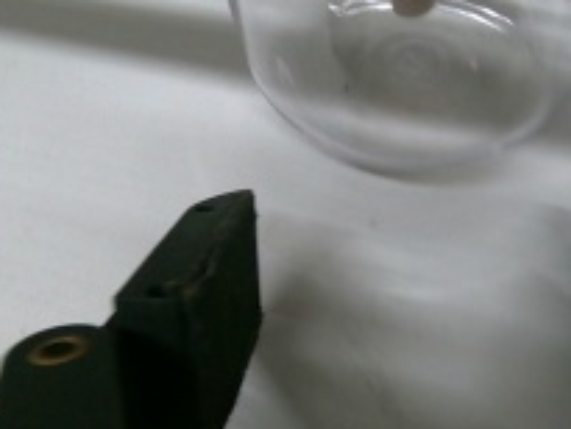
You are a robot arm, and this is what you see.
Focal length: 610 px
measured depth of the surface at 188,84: 0.147 m.
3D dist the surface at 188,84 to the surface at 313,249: 0.055 m.
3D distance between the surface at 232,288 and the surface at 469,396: 0.044 m.
